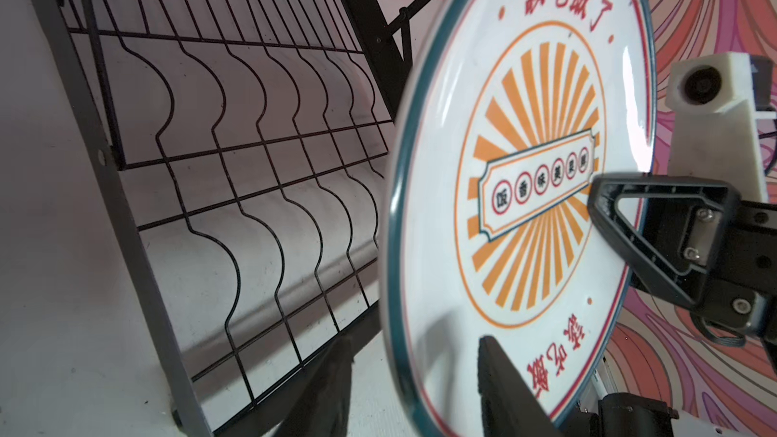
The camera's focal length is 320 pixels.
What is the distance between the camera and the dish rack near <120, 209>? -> Around 6.4 inches
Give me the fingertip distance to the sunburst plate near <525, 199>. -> Around 2.7 inches
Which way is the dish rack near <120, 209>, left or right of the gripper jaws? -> Left
